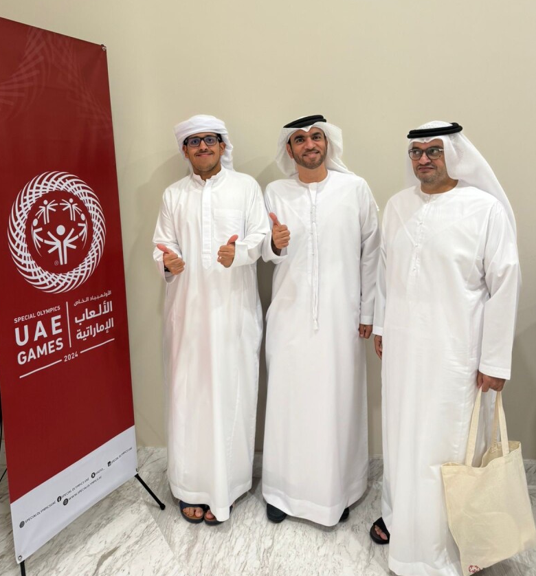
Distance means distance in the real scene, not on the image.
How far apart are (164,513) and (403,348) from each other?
153 centimetres

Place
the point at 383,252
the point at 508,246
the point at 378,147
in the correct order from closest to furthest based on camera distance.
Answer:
1. the point at 508,246
2. the point at 383,252
3. the point at 378,147

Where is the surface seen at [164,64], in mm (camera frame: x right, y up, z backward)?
(-572, 1237, -2695)

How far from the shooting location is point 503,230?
72.6 inches

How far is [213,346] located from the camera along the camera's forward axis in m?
2.32

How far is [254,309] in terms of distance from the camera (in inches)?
96.4

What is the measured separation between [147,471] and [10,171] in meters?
1.87

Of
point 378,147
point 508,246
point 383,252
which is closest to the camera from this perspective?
point 508,246

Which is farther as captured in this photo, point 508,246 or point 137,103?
point 137,103

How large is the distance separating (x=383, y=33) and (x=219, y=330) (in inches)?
68.3

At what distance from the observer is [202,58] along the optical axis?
2658 mm

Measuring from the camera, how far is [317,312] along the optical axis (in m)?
2.30

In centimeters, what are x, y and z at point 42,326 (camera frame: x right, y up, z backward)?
(-94, -16, -204)

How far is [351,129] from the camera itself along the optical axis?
104 inches

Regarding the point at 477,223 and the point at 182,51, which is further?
the point at 182,51

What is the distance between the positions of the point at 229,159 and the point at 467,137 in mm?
1250

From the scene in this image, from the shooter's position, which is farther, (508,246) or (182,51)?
(182,51)

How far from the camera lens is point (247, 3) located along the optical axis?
2.58 m

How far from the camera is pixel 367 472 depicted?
8.48ft

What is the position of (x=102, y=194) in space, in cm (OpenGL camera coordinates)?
(-79, 45, -233)

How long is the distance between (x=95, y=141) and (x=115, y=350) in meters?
1.00

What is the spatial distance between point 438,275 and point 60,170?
1.63 m

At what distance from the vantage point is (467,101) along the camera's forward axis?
99.4 inches
